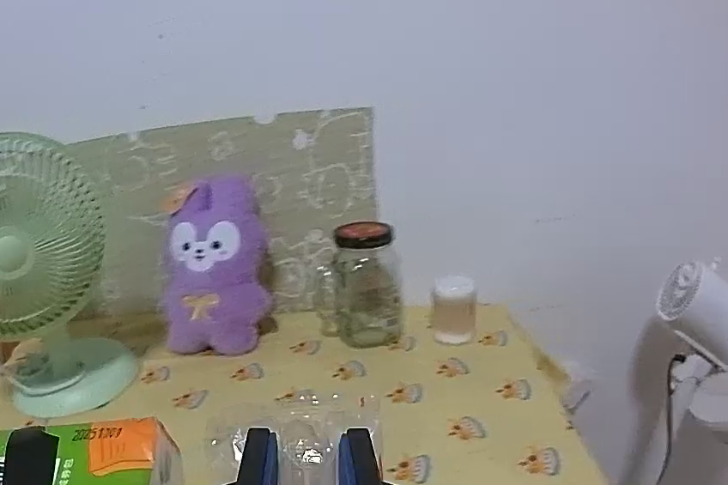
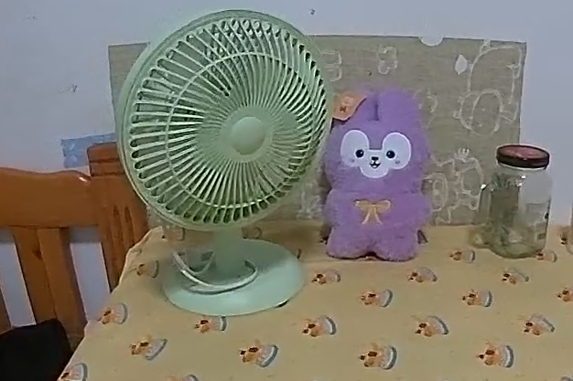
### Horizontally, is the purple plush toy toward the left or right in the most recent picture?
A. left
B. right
B

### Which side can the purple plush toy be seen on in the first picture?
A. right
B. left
B

